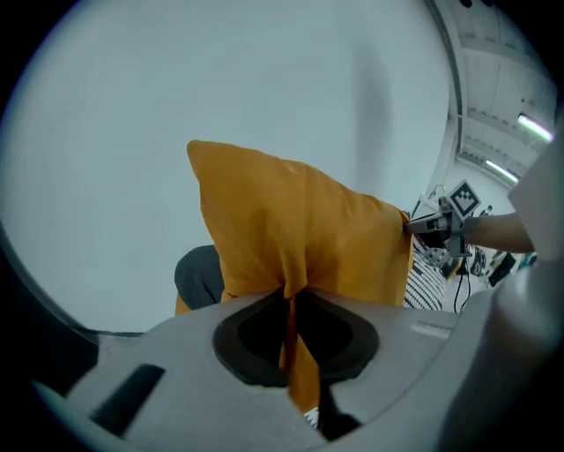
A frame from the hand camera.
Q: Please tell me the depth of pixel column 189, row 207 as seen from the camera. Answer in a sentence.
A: The camera is 26.4 cm from pixel column 189, row 207.
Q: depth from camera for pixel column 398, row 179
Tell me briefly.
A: Approximately 61.7 cm.
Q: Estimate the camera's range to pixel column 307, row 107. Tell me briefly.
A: 25.5 cm or so.
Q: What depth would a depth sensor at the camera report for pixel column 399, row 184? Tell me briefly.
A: Somewhere near 64.6 cm.
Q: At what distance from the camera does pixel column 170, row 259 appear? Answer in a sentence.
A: It's roughly 29.6 cm from the lens.
